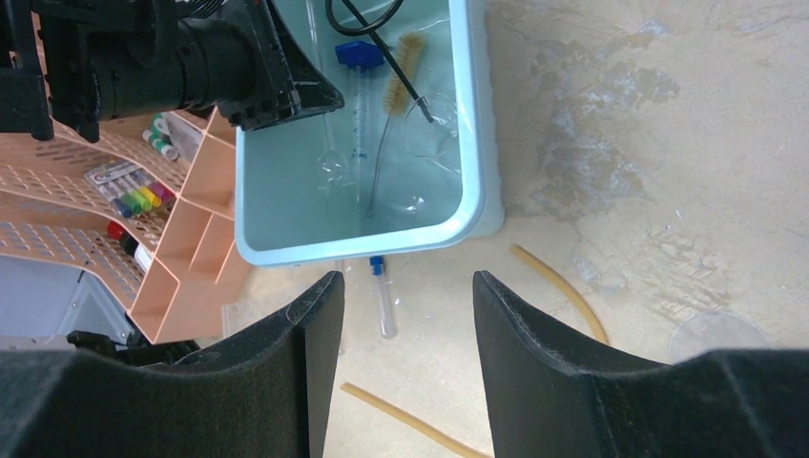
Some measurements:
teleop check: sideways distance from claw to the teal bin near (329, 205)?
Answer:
0.084 m left
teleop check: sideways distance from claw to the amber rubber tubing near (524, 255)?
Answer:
0.102 m right
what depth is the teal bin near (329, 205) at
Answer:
0.429 m
